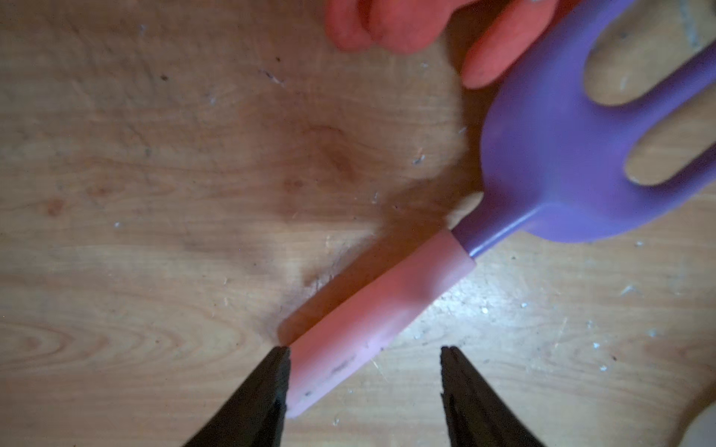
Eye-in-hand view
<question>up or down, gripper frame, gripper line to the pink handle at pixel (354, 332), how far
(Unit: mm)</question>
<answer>5mm up.</answer>
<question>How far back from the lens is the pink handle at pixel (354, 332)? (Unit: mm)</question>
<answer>98mm.</answer>
